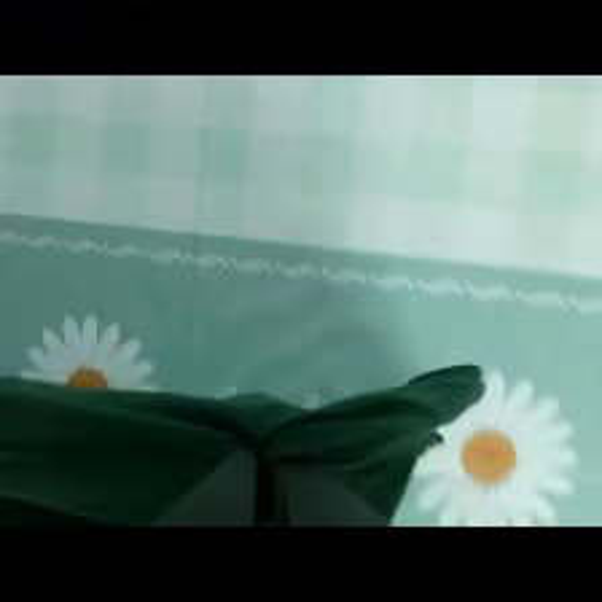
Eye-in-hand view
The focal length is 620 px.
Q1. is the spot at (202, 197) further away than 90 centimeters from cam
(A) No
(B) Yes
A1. A

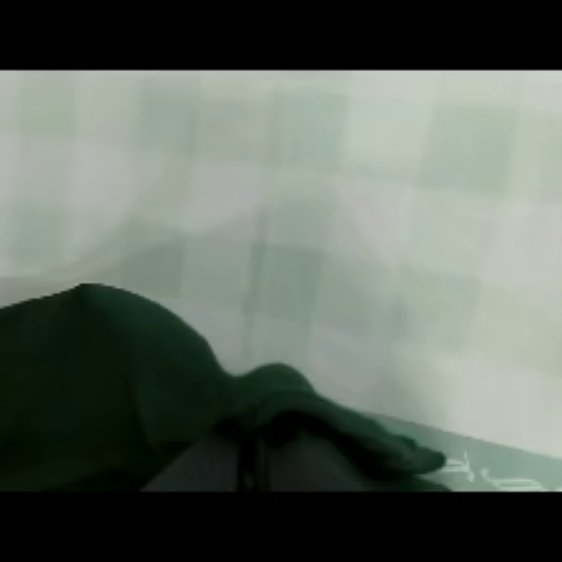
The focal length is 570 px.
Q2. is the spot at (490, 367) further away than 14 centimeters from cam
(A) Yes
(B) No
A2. A

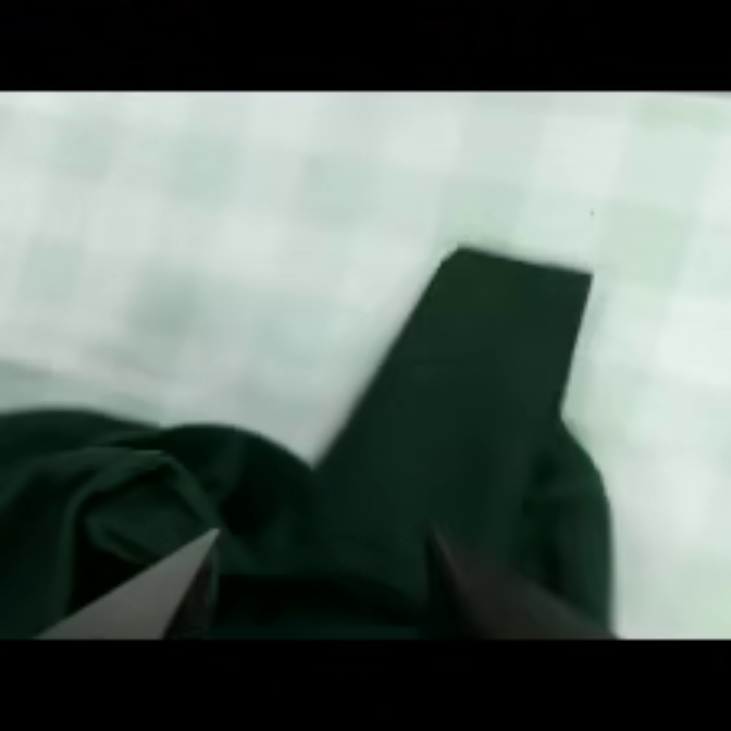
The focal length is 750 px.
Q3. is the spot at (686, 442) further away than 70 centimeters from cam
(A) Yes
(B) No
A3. B

